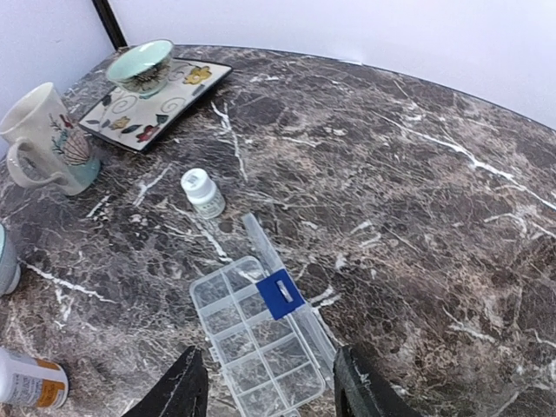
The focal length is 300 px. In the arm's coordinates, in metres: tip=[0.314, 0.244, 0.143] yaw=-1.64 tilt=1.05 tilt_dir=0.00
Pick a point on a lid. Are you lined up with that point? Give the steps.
Lid: pixel (273, 360)
Going straight down, the gripper lands at: (293, 376)
Error right in the picture ≈ -0.016 m
Error up in the picture ≈ 0.013 m
Picture right, in the arm's axes = (cos(yaw), sin(yaw)) = (cos(-1.64), sin(-1.64)) = (-0.069, -0.998)
Picture up, in the arm's axes = (-sin(yaw), cos(yaw)) = (0.998, -0.069)
Move = error right · picture right + error up · picture up = -0.016 · (-0.069, -0.998) + 0.013 · (0.998, -0.069) = (0.014, 0.015) m
Goal = tip + move = (0.314, 0.244) + (0.014, 0.015) = (0.328, 0.259) m
Distance to move = √(0.014² + 0.015²) = 0.021 m
Lined up (within 0.02 m)? 0.021 ≥ 0.02, so no
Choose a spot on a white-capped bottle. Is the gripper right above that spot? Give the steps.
White-capped bottle: pixel (201, 190)
Going straight down, the gripper lands at: (293, 376)
Error right in the picture ≈ -0.074 m
Error up in the picture ≈ 0.152 m
Picture right, in the arm's axes = (cos(yaw), sin(yaw)) = (cos(-1.64), sin(-1.64)) = (-0.069, -0.998)
Picture up, in the arm's axes = (-sin(yaw), cos(yaw)) = (0.998, -0.069)
Move = error right · picture right + error up · picture up = -0.074 · (-0.069, -0.998) + 0.152 · (0.998, -0.069) = (0.157, 0.063) m
Goal = tip + move = (0.314, 0.244) + (0.157, 0.063) = (0.471, 0.307) m
Distance to move = √(0.157² + 0.063²) = 0.169 m
Lined up (within 0.02 m)? 0.169 ≥ 0.02, so no
